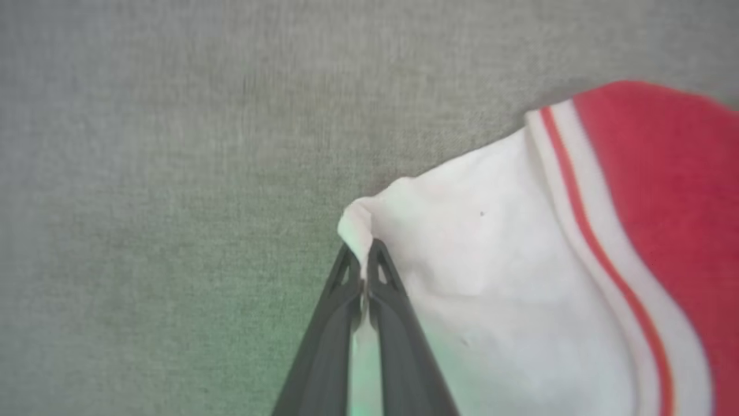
**Estimate, in the real 3D scene, the distance from the point at (183, 271) to the point at (354, 203).**
0.071m.

**Quick check: how far is the point at (170, 208) from the point at (573, 105)?**
0.155m.

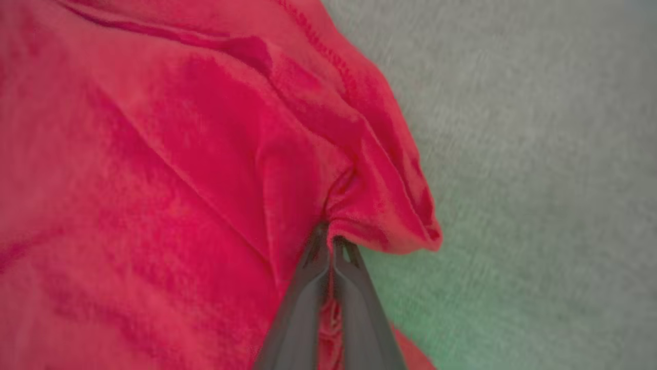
**Estimate, in the real 3D scene, the distance from the point at (450, 117) to the point at (480, 153).**
0.021m.

**Quick check: how far is the point at (504, 140) from the point at (195, 172)?**
0.137m.

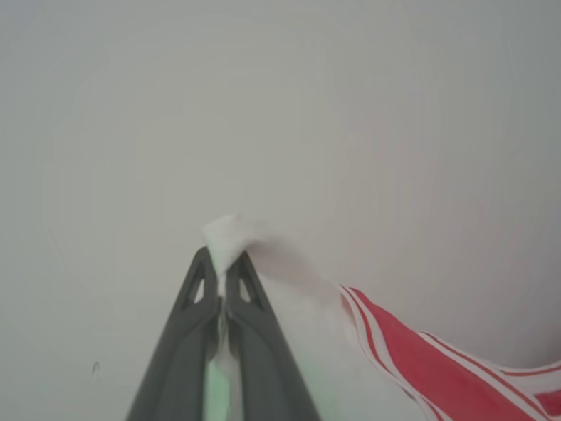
**Estimate, in the real 3D scene, the distance from the point at (285, 23) to the point at (372, 39).**
0.056m.

**Quick check: how far is the point at (531, 246) from the point at (436, 282)?**
0.075m.

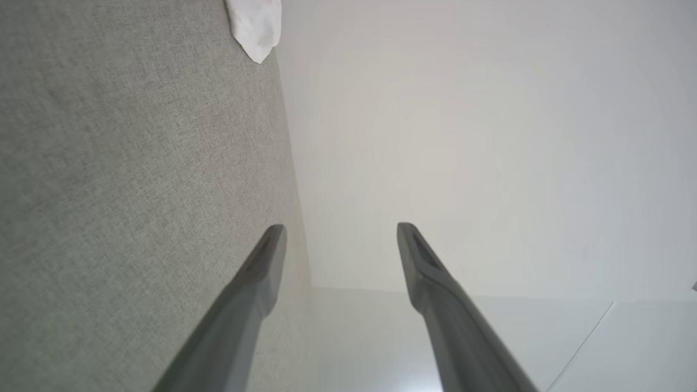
**Estimate, in the real 3D scene, the distance from the point at (631, 90) to the point at (468, 217).**
0.379m.

**Quick check: how far is the point at (189, 8) from the point at (181, 216)?**
0.133m.

